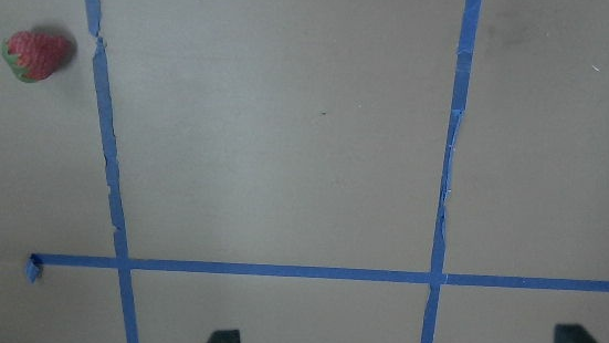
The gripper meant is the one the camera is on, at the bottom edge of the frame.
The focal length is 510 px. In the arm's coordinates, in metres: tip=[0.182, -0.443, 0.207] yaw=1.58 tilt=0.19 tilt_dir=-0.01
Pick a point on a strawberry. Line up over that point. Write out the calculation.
Strawberry: pixel (33, 55)
Spot straight below the gripper: (375, 148)
Offset right in the image ≈ -0.214 m
Offset up in the image ≈ 0.073 m
Image right, in the arm's axes = (cos(yaw), sin(yaw)) = (cos(1.58), sin(1.58)) = (-0.009, 1.000)
Image up, in the arm's axes = (-sin(yaw), cos(yaw)) = (-1.000, -0.009)
Move = offset right · image right + offset up · image up = -0.214 · (-0.009, 1.000) + 0.073 · (-1.000, -0.009) = (-0.071, -0.215) m
Goal = tip + move = (0.182, -0.443) + (-0.071, -0.215) = (0.111, -0.658) m
Length of the move = √((-0.071)² + (-0.215)²) = 0.226 m
Lined up already (within 0.02 m)? 0.226 ≥ 0.02, so no
